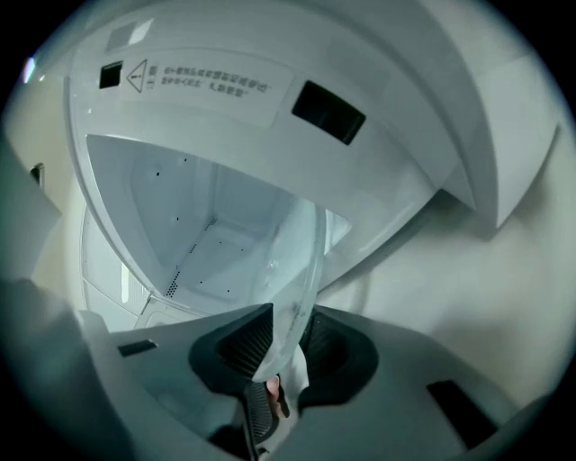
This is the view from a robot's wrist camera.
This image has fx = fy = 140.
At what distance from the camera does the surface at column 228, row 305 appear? ~25.9 centimetres
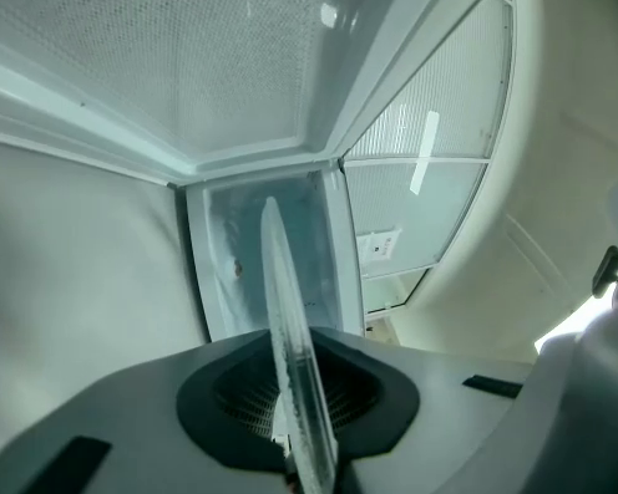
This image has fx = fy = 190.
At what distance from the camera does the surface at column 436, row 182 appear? ~112.3 centimetres
